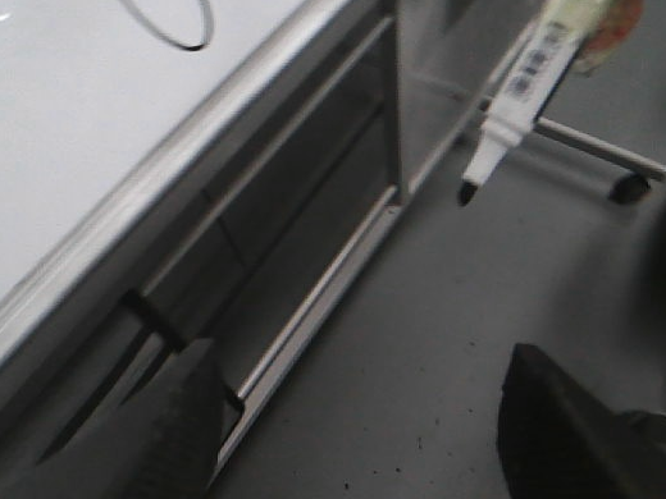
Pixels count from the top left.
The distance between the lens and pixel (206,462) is 10.7 cm.
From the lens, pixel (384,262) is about 117.8 cm away.
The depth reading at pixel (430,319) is 111.7 cm.
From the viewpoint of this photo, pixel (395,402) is 105.8 cm away.
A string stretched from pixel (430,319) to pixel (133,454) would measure 106.2 cm.
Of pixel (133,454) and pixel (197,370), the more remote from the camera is pixel (197,370).
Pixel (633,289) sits 109.1 cm from the camera.
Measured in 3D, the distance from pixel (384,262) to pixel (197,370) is 108.5 cm.
